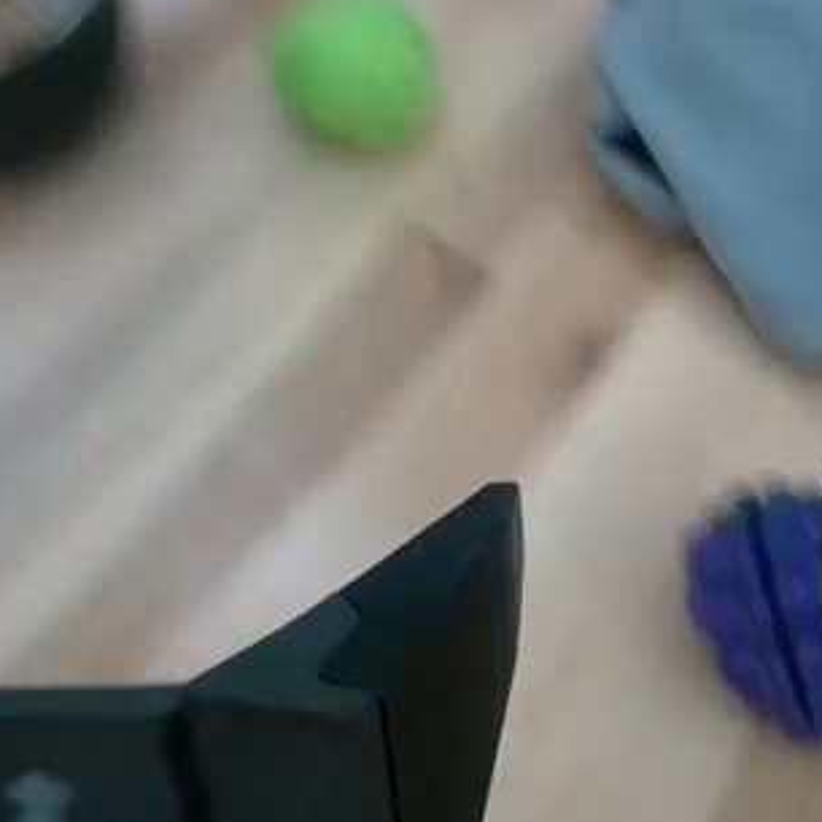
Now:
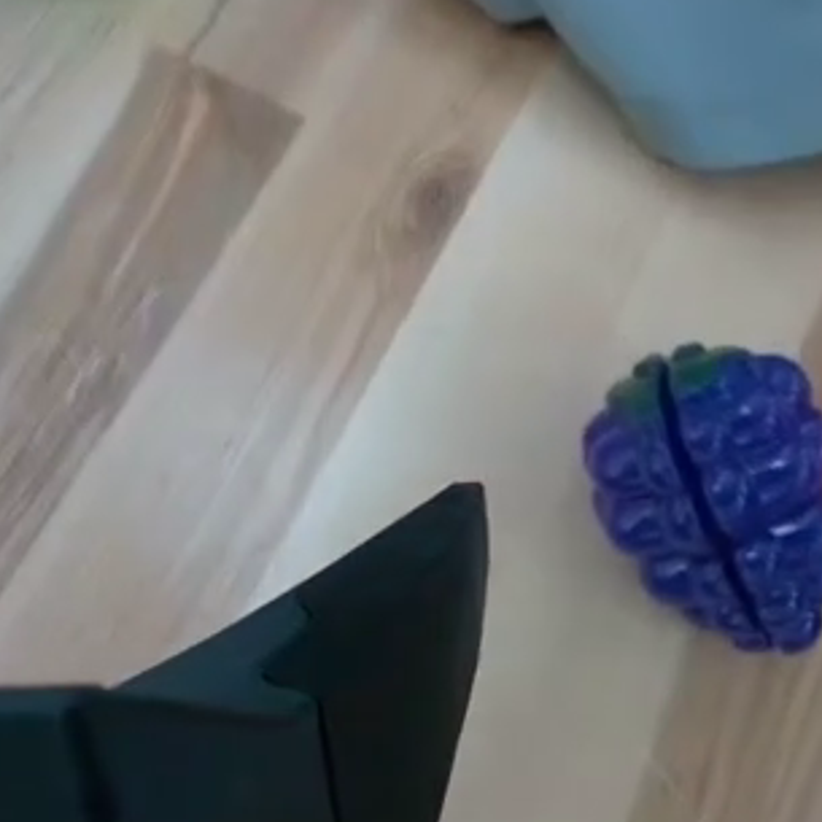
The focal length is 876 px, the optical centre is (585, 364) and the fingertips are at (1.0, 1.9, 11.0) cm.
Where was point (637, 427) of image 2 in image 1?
[730, 542]
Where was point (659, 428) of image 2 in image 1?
[748, 545]
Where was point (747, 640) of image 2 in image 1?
[799, 727]
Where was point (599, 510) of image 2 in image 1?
[690, 604]
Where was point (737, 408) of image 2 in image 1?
[810, 533]
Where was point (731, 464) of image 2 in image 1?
[801, 576]
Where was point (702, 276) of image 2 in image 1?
[795, 443]
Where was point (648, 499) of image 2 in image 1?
[732, 599]
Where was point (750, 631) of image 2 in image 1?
[801, 718]
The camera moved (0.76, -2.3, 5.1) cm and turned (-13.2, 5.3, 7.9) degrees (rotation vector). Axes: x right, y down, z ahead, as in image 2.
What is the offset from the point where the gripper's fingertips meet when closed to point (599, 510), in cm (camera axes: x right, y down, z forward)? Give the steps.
Match in image 1: (690, 604)
Lens distortion: small
Corrected for the turn = (690, 604) rotated by (13.2, -5.3, -7.9) degrees = (623, 386)
Shift in y = 386 − 510 = -124 px
Pixels from centre = 386 − 364 = 22 px
Depth = (focal length × move down − pixels from centre × move ahead) ÷ shift = (876 × (-2.3) − 22 × 5.1) ÷ (-124) = (-2014.8 − 112.2) ÷ (-124) = -2127 ÷ (-124) = 17.2 cm
Right of the camera = (x − centre x) × depth ÷ focal length = (599 − 585) × 17.2 ÷ 876 = 0.3 cm
Down from the camera = (y − centre y) × depth ÷ focal length = (510 − 364) × 17.2 ÷ 876 = 2.9 cm
From the fingertips = (right, down, depth) − fingertips = (0.3, 2.9, 17.2) − (1.0, 1.9, 11.0) = (-0.7, 1.0, 6.2) cm
Would the fingertips close on that exact spot? no
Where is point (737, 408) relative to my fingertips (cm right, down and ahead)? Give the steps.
Match in image 1: (810, 533)
Lens distortion: small
Corrected for the turn = (810, 533) rotated by (13.2, -5.3, -7.9) degrees = (729, 302)
Shift in y = 302 − 408 = -106 px
Pixels from centre = 302 − 364 = -62 px
Depth = (focal length × move down − pixels from centre × move ahead) ÷ shift = (876 × (-2.3) − (-62) × 5.1) ÷ (-106) = (-2014.8 − (-316.2)) ÷ (-106) = -1698.6 ÷ (-106) = 16.0 cm
Right of the camera = (x − centre x) × depth ÷ focal length = (737 − 585) × 16.0 ÷ 876 = 2.8 cm
Down from the camera = (y − centre y) × depth ÷ focal length = (408 − 364) × 16.0 ÷ 876 = 0.8 cm
From the fingertips = (right, down, depth) − fingertips = (2.8, 0.8, 16.0) − (1.0, 1.9, 11.0) = (1.8, -1.1, 5.0) cm
Would the fingertips close on that exact spot? no
